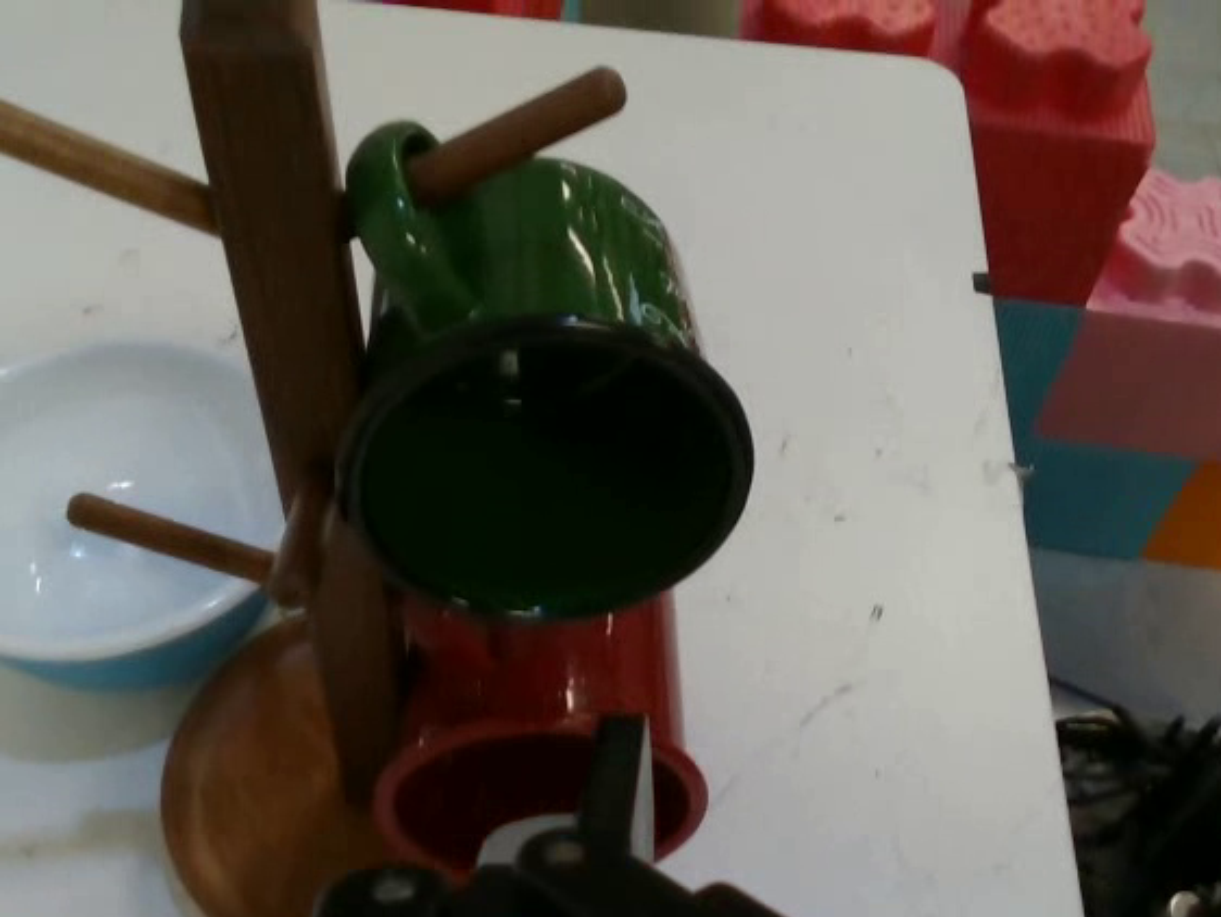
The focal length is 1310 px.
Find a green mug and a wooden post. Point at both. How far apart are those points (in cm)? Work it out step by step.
Green mug: at (548, 461), depth ≈ 33.4 cm
Wooden post: at (253, 53), depth ≈ 22.5 cm
Difference in the image plane ≈ 7.5 cm
Depth difference = 33.4 - 22.5 = 10.9 cm
Distance = sqrt(difference in the image plane^2 + depth difference^2) = sqrt(7.5^2 + 10.9^2) = 13.2 cm
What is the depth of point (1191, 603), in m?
1.31
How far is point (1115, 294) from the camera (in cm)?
104.0
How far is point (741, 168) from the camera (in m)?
0.71
